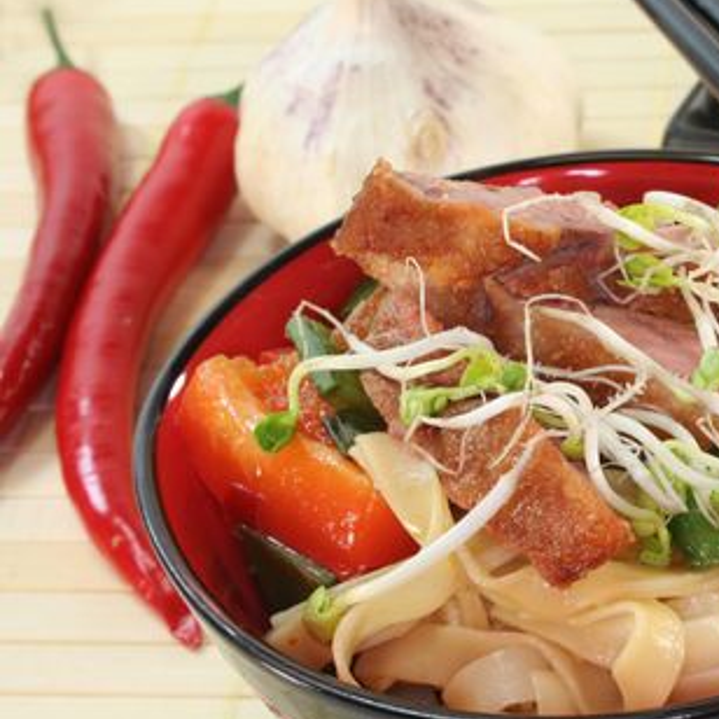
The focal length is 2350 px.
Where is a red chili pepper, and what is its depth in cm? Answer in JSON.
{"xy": [127, 327], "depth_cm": 42.2}
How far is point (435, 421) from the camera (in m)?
0.297
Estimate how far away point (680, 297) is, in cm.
31.6
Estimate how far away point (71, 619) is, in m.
0.381
